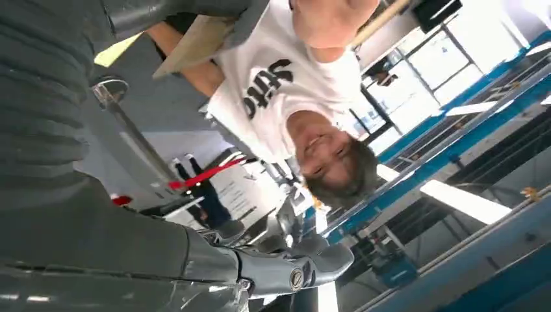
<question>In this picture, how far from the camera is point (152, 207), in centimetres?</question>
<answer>129.0</answer>
